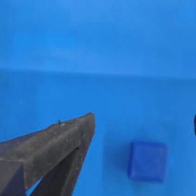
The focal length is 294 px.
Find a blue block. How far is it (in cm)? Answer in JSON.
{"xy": [147, 160], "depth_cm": 30.9}
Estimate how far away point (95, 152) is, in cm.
34.0
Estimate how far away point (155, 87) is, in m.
0.35
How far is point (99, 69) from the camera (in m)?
0.35
